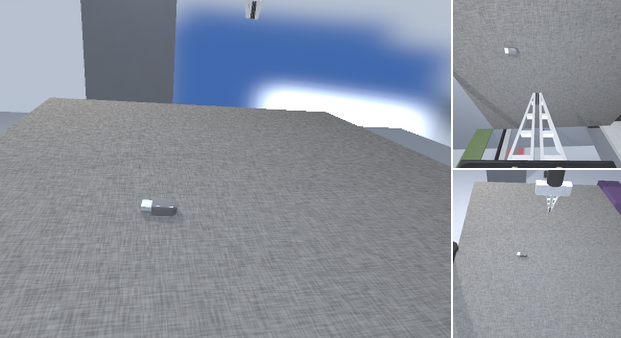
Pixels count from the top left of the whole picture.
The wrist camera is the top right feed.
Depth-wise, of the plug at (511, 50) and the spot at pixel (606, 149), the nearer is the plug at (511, 50).
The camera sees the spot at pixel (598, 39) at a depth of 34 cm.
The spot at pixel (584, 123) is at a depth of 74 cm.
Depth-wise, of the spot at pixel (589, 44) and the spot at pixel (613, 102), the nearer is the spot at pixel (589, 44).
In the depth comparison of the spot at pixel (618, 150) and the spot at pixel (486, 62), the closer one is the spot at pixel (486, 62).
